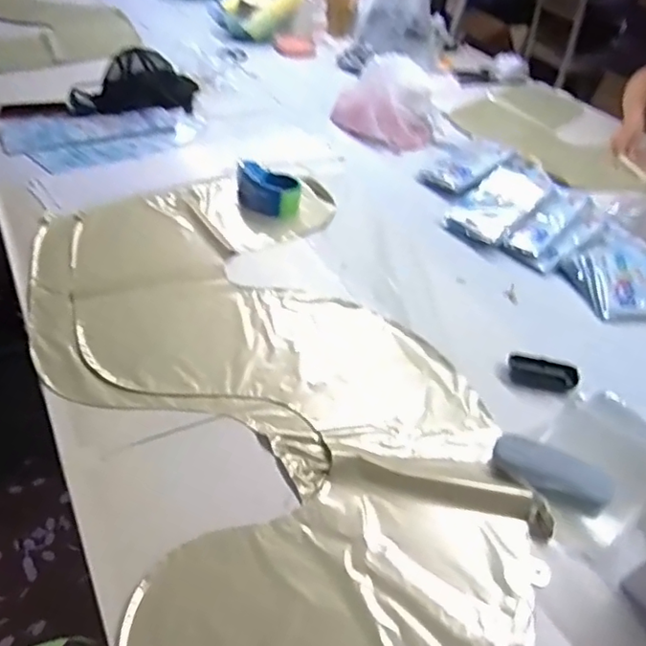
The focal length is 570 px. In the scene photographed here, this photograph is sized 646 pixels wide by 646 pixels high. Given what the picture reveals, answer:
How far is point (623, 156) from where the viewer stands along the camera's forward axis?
1.75 m

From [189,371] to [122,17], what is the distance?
193.5cm

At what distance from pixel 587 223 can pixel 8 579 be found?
1.64 m

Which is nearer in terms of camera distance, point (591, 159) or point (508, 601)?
point (508, 601)

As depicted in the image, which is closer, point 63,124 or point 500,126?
point 63,124

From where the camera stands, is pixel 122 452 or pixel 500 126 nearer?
pixel 122 452

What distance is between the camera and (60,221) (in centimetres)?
118.2

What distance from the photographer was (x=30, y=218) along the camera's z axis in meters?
1.18

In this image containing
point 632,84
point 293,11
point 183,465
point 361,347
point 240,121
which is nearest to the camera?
point 183,465

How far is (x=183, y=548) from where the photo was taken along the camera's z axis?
0.67m

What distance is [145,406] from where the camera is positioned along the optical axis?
827mm

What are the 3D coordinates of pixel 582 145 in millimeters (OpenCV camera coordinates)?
(905, -615, 2043)

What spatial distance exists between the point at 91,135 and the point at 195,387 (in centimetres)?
98.7

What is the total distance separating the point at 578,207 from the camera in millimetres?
1322

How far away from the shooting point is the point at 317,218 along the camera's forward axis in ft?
4.30

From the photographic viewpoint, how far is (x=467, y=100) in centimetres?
217.6

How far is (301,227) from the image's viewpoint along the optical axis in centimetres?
129.3

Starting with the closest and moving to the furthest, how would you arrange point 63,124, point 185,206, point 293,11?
point 185,206, point 63,124, point 293,11

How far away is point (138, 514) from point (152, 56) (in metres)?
1.43

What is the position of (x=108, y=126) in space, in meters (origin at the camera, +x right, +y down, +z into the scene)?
(-0.586, -0.534, 1.583)

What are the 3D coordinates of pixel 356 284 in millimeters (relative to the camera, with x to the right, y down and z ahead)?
(65, -74, 1124)

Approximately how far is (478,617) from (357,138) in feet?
4.67

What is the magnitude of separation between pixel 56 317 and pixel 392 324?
582 millimetres
